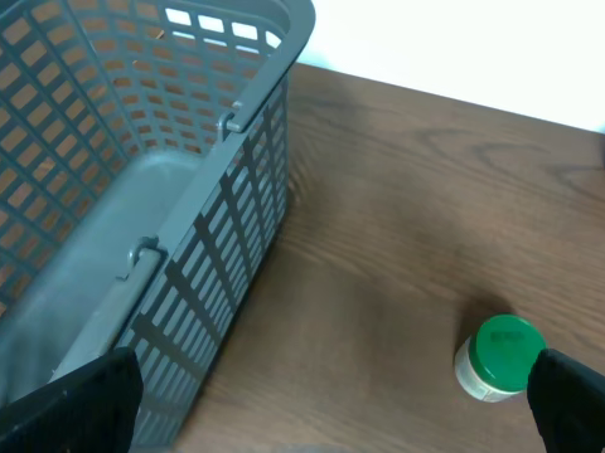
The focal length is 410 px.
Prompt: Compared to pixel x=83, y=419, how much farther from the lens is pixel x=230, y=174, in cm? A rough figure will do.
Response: 21

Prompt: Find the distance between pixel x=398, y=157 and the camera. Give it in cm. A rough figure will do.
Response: 59

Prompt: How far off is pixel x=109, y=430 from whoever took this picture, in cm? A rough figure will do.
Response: 9

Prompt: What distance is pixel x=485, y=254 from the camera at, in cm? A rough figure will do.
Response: 50

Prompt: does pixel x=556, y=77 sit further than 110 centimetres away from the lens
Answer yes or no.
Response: no

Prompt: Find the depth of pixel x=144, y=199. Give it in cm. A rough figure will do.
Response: 55

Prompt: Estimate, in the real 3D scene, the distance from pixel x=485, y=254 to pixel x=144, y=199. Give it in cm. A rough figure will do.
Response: 44

